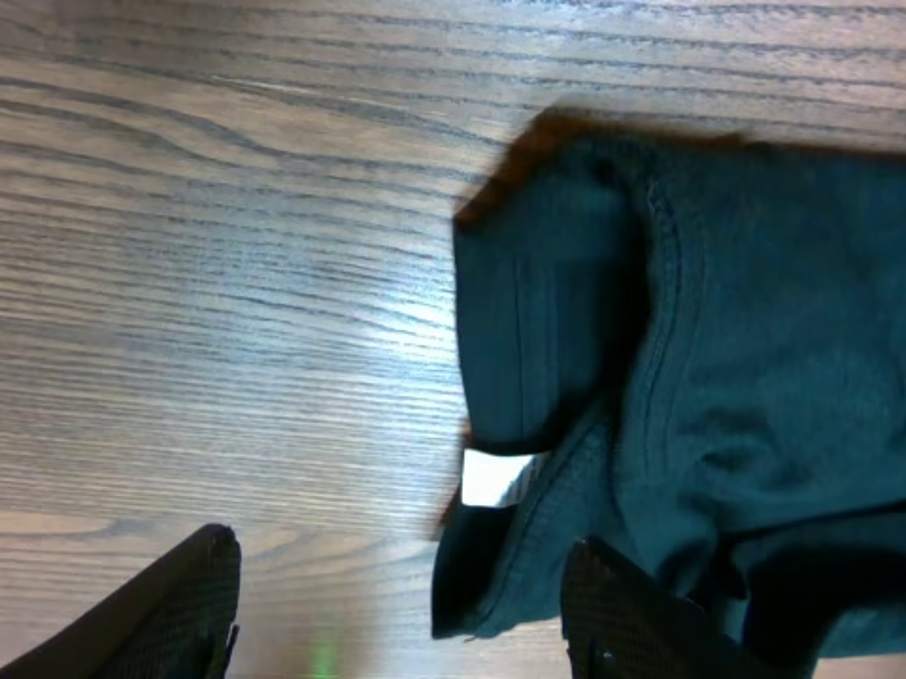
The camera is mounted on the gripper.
- Along the gripper's pointing direction, how far is the fingertip plane from the white label at column 503, row 478? Roughly is fine. Spell it out.
- ninety-three millimetres
- Should you shift left or right to be lined up with the white label at column 503, row 478?
- right
